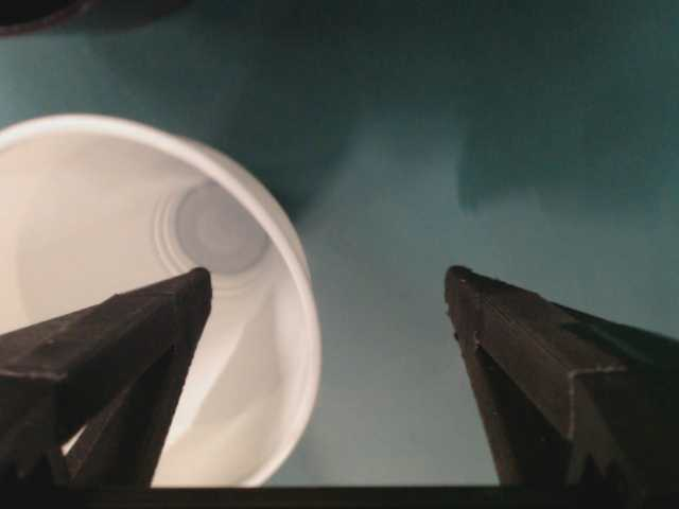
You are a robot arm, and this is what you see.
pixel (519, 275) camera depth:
20.0 cm
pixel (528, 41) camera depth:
17.8 cm
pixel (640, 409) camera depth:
6.3 cm
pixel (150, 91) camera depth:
19.0 cm
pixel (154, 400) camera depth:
10.4 cm
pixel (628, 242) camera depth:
19.4 cm
